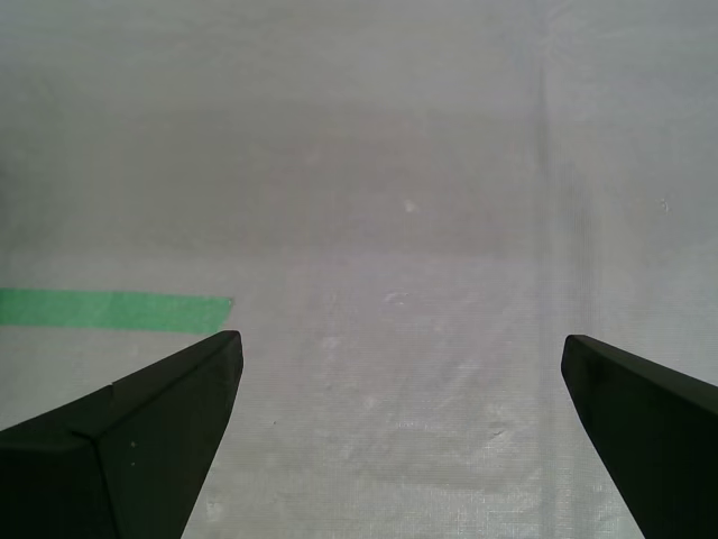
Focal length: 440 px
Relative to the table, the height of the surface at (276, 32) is zero centimetres.
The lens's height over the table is twenty-two centimetres.
